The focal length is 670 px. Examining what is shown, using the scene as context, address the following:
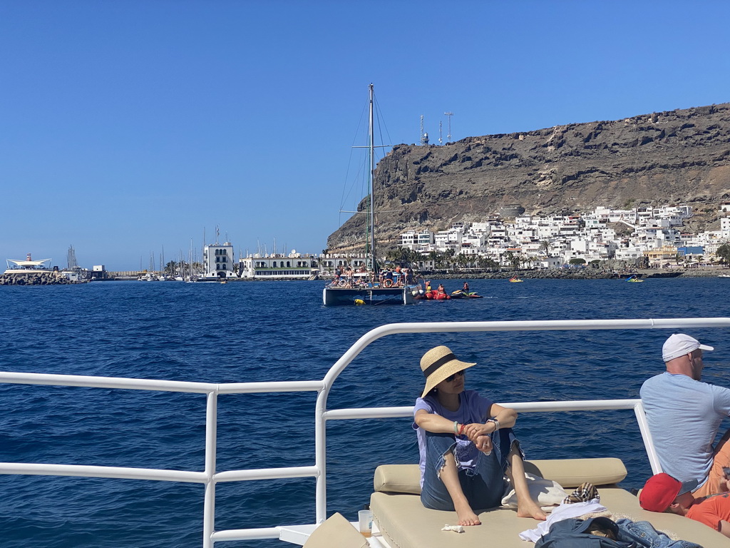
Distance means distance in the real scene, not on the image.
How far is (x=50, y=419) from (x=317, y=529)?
9.58 m

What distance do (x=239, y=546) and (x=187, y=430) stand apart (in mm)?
4621

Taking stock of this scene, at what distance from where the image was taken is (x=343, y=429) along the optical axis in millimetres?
8586

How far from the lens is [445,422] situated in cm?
266

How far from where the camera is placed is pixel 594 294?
66375mm

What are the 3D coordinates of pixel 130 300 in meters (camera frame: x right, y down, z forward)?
(-25.55, 2.83, 73.00)

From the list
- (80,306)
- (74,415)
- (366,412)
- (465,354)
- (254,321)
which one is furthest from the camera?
(80,306)

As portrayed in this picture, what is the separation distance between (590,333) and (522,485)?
63.8 feet

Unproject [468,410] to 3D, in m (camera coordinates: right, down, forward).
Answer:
(0.44, 0.58, 2.84)

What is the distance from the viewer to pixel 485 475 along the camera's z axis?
273 cm

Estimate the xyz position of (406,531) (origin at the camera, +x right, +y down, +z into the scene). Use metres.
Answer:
(0.15, 0.95, 2.47)

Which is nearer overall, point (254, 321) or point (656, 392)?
point (656, 392)

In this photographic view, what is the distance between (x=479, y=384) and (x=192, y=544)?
699cm

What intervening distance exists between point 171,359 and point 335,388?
31.7ft

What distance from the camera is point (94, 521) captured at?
5.49 meters

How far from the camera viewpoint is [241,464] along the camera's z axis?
7.55m

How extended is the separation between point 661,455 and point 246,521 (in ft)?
12.4

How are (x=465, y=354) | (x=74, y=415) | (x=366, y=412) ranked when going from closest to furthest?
(x=366, y=412) < (x=74, y=415) < (x=465, y=354)

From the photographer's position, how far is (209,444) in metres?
2.63

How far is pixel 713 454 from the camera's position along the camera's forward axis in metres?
2.97

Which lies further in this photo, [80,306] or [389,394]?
[80,306]

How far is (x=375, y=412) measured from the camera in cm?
284

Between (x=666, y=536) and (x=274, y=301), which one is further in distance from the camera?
(x=274, y=301)
